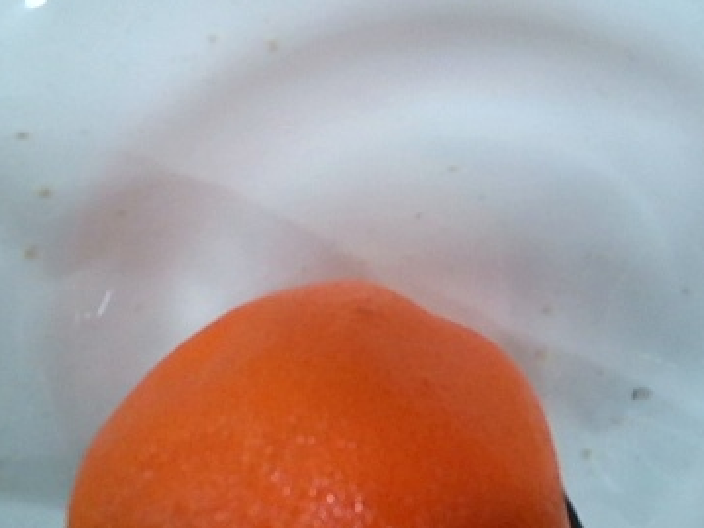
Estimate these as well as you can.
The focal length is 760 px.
depth of the orange located at (320, 481) (mm) = 96
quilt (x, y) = no quilt in view
the plate located at (546, 59) distance from lens (mm) = 138
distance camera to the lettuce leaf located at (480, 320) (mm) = not in this picture
nearer of the spot at (79, 519) and the spot at (677, 330) = spot at (79, 519)
